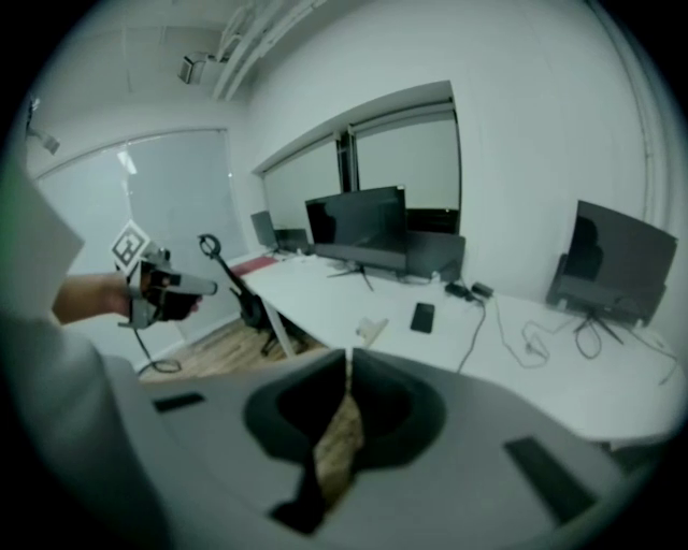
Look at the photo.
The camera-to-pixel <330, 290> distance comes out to 83cm.
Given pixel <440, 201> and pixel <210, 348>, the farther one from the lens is pixel <210, 348>.
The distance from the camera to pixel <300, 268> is 118cm.
